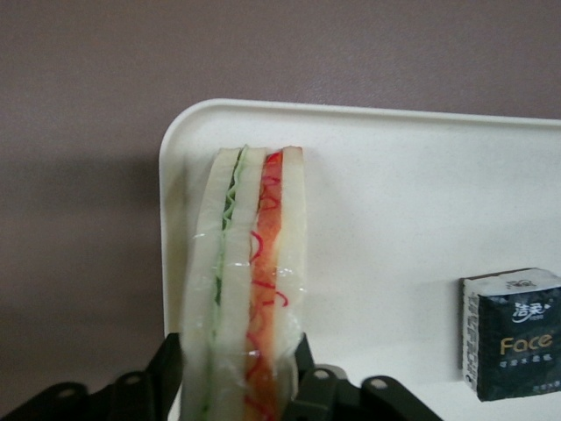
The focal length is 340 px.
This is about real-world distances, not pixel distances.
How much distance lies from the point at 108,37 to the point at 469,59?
0.653 feet

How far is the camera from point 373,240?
208 mm

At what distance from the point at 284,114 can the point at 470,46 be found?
0.112 meters

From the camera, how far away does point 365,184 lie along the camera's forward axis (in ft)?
0.659

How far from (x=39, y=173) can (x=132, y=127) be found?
0.060m

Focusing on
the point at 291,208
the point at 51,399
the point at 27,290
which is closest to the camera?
the point at 51,399

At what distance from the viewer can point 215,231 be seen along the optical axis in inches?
5.84

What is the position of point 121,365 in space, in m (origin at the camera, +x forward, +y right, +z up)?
(0.218, -0.104, -0.097)

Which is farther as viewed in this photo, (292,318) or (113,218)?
(113,218)

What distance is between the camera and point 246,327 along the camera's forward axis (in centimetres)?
12.8

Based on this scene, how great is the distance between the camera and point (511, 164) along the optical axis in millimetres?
203

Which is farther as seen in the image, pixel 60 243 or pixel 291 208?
pixel 60 243

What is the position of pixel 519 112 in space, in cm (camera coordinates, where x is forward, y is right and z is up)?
(19.9, 13.9, 6.0)

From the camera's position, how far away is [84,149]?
190 millimetres

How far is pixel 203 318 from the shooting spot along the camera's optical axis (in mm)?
131

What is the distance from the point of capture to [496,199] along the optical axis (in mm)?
207

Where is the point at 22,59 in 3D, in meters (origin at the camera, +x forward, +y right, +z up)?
(0.180, -0.138, 0.082)

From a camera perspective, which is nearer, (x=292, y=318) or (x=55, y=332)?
(x=292, y=318)

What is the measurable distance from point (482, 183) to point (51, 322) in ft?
0.913

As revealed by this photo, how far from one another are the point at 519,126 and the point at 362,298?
0.455 ft

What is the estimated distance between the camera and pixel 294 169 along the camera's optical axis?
17.5cm

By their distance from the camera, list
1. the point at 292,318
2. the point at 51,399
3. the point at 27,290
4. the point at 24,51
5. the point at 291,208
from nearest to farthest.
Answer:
the point at 51,399
the point at 292,318
the point at 291,208
the point at 24,51
the point at 27,290

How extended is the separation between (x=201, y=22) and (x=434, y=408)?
0.285m
